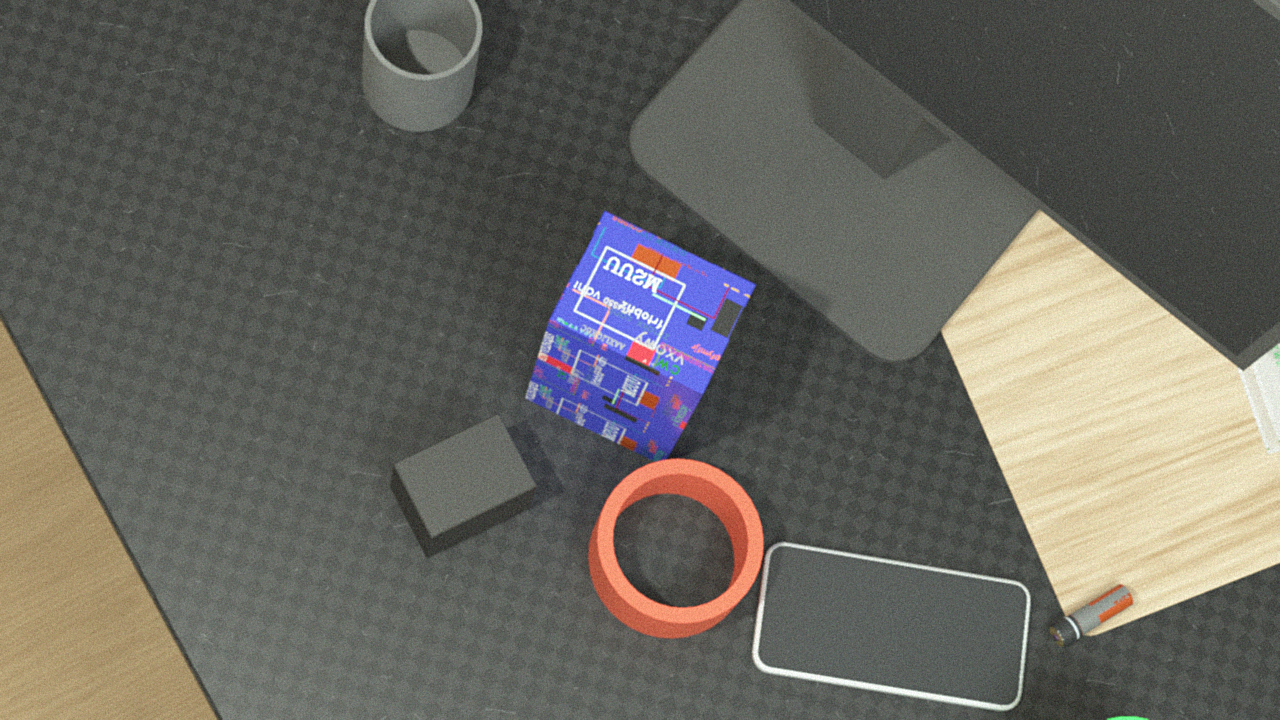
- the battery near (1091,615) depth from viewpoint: 1.47 metres.
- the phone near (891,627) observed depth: 1.46 metres.
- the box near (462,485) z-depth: 1.41 metres.
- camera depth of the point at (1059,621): 1.48 metres.
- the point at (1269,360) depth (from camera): 1.53 metres.
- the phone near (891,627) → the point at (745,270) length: 0.23 metres.
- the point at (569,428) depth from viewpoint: 1.48 metres.
